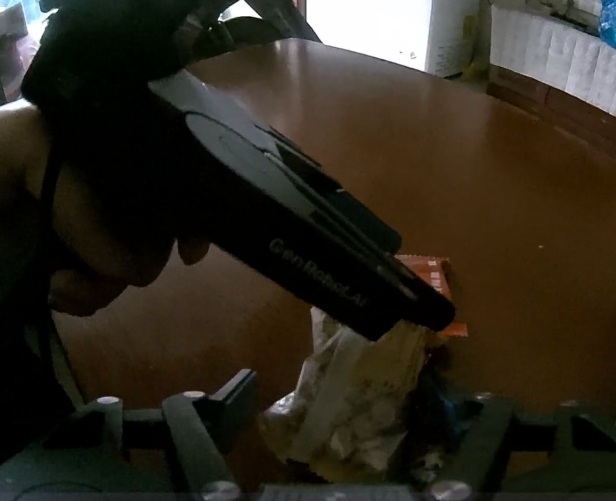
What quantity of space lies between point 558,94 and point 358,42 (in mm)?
1247

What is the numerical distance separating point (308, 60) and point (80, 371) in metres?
0.66

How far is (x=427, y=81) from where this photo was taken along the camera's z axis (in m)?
0.58

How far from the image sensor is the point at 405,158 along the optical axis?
384mm

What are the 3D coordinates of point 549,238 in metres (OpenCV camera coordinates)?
(0.203, -0.014, 0.289)

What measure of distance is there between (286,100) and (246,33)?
42.56 inches

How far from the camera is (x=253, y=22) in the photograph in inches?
53.91

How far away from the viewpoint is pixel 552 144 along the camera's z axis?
1.393 feet

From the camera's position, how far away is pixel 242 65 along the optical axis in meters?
0.68

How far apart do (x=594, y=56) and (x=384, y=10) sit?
1.18 metres

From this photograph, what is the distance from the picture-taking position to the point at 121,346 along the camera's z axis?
0.750 feet

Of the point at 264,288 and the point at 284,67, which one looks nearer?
the point at 264,288

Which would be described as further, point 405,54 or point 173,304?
point 405,54

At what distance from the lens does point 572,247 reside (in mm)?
280

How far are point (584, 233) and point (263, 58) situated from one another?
25.53 inches

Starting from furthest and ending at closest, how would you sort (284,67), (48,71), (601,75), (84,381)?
(601,75) > (284,67) > (84,381) > (48,71)

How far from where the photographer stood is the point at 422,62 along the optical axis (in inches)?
76.95

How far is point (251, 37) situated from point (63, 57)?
1.52 metres

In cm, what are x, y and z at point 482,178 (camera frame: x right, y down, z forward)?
(16.9, -7.3, 35.6)

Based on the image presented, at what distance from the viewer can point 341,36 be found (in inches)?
90.42

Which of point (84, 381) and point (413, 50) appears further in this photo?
point (413, 50)

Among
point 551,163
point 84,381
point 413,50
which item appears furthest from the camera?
point 413,50

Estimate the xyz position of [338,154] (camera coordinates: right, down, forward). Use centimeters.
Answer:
(3.0, -9.8, 39.1)
